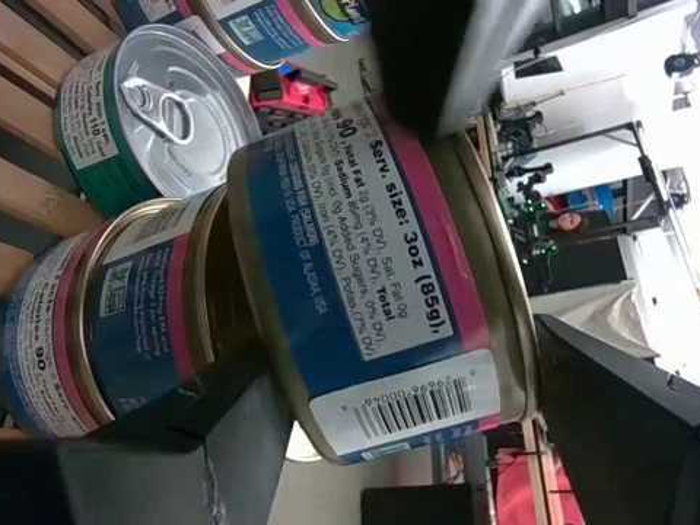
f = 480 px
* **Euclidean distance to the silver lid from fingertips:** 5.7 inches
* **the blue-labelled can at (x=375, y=248) L/R:** left
* **the blue-labelled can at (x=375, y=248) above/below tool axis (wrist cam):** 1.1 inches up
